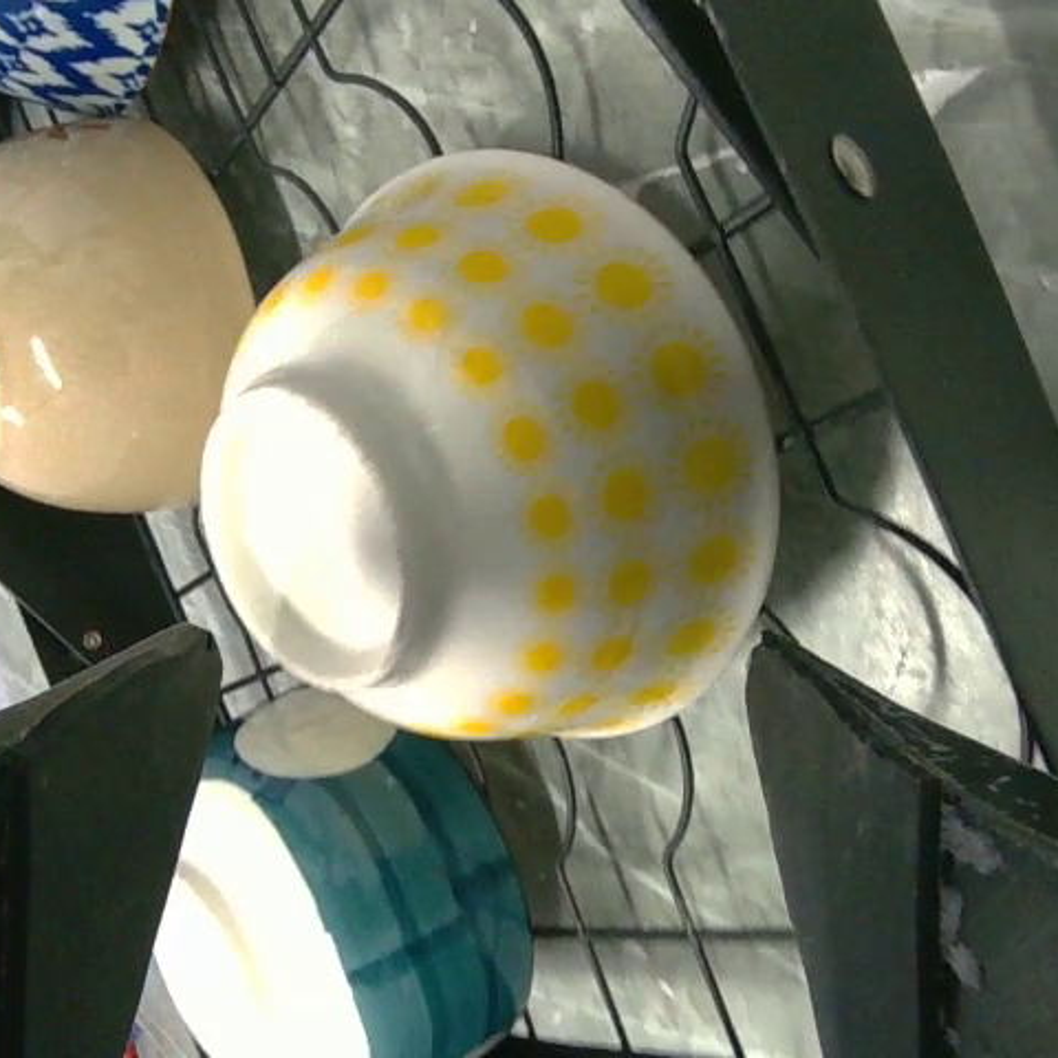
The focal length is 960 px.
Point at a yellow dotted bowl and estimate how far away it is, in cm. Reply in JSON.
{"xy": [490, 483], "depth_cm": 14.1}
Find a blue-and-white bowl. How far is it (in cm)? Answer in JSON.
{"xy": [62, 54], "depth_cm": 24.7}
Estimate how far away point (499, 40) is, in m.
0.207
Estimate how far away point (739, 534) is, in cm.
15.5
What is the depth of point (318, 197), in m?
0.262
